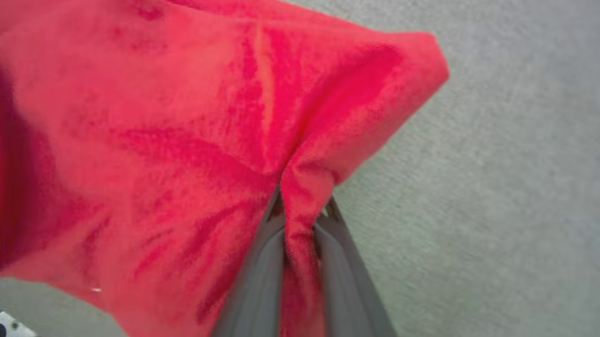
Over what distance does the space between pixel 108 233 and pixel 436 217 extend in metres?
0.16

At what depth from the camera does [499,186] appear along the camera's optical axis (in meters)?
0.14

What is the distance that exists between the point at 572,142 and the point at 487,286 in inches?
4.07

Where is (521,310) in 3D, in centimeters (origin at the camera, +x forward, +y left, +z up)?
(13.4, -12.5, -8.0)

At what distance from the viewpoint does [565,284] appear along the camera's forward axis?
0.14 m

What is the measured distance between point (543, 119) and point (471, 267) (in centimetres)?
9.8

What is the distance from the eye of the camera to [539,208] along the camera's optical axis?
137 mm

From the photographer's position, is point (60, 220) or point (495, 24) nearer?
point (60, 220)

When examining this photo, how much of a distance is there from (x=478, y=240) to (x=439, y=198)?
0.03 meters

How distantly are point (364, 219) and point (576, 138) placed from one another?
145mm

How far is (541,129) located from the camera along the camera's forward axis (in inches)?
5.58

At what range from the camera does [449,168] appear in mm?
133

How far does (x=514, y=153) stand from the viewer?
0.453 feet

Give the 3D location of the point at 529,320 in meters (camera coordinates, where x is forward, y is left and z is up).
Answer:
(0.134, -0.131, -0.087)

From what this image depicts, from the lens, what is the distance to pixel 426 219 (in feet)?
0.43

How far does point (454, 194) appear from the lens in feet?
0.43

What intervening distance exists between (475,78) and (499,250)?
9.7 centimetres

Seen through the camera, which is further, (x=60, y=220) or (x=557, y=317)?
(x=557, y=317)

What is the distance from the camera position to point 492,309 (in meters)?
0.13

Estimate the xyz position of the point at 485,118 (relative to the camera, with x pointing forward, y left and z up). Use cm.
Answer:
(13.8, -10.4, 2.8)
